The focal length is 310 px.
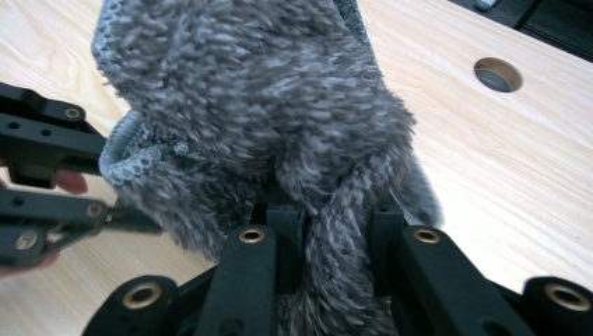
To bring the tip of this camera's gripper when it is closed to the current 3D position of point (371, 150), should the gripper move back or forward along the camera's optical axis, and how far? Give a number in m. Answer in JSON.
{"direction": "back", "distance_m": 0.036}

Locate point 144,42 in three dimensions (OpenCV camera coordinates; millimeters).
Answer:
(-35, -29, 69)

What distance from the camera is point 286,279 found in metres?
0.078

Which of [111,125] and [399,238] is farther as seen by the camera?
[111,125]

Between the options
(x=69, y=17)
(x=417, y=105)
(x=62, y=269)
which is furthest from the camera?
(x=69, y=17)

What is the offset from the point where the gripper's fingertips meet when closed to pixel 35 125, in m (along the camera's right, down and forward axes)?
(-0.123, -0.025, 0.020)

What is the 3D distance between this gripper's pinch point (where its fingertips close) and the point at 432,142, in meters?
0.199

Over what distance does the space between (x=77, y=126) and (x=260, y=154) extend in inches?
4.88

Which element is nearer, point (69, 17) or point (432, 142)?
point (432, 142)

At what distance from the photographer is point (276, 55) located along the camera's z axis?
0.073 meters

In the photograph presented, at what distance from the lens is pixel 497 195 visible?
25.0 cm

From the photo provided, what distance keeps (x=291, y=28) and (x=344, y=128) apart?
2.8 cm

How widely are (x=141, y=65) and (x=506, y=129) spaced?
1.039 feet

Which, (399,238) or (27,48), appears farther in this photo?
(27,48)

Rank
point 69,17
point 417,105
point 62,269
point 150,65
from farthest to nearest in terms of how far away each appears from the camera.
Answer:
point 69,17, point 417,105, point 62,269, point 150,65

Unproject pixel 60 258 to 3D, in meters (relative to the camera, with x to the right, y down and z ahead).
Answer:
(-0.166, 0.064, 0.212)

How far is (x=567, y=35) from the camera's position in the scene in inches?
47.23

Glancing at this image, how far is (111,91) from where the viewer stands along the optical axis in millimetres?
283

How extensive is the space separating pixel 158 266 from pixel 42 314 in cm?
7.4

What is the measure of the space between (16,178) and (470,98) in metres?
0.354

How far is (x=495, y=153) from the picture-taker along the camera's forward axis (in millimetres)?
270

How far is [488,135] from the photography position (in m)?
0.279

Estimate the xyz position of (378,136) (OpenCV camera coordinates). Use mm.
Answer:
(20, -8, 75)

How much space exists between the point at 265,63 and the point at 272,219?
0.125ft

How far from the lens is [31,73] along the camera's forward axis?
291 millimetres

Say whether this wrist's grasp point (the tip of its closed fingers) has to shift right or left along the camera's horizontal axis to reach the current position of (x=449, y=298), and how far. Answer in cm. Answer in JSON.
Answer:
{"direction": "right", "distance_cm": 1.7}

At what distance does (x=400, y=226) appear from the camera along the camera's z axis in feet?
0.251
